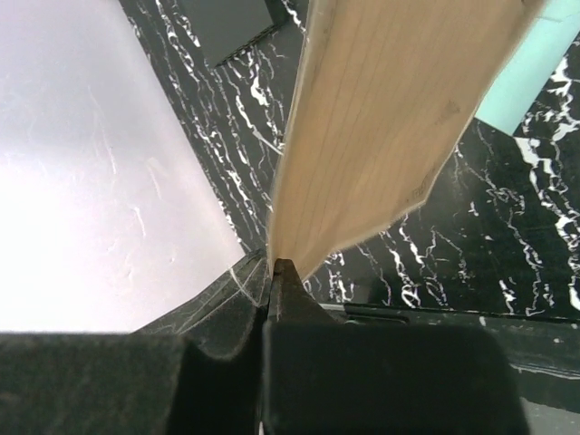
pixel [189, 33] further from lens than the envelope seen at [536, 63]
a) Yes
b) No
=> a
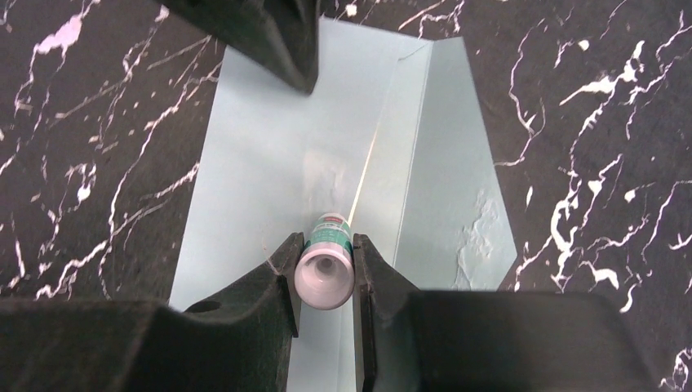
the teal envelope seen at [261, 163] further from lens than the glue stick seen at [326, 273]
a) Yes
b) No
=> a
